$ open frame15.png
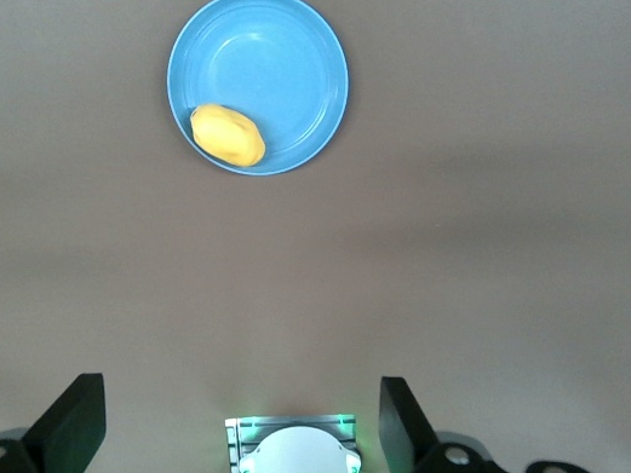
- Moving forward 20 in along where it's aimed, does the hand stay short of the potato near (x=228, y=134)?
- no
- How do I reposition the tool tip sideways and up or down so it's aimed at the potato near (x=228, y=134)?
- left by 1.5 in, up by 4.2 in
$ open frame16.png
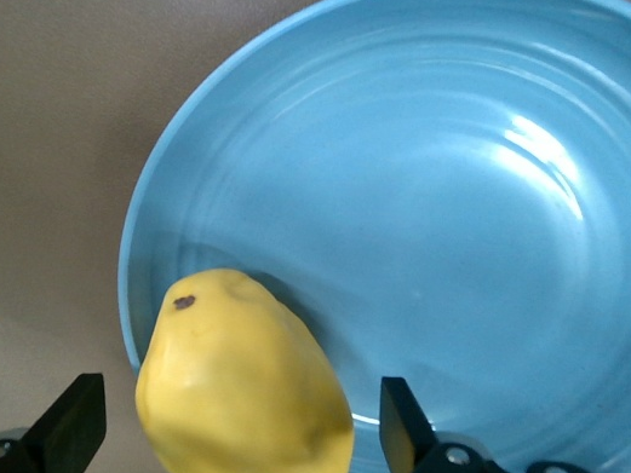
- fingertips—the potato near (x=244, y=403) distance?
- 1.7 in
